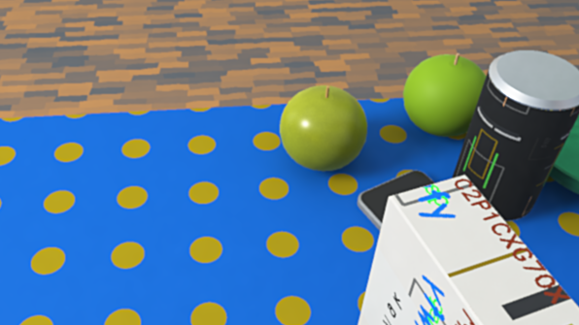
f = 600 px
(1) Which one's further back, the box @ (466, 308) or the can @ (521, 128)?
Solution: can
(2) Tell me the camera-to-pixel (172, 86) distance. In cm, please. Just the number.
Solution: 161.4
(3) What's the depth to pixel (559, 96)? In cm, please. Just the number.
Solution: 40.5
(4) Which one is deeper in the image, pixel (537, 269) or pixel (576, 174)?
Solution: pixel (576, 174)
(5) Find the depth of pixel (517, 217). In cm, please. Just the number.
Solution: 48.1
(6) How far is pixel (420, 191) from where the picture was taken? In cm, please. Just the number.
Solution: 26.5
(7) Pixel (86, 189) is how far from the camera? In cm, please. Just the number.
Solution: 48.9
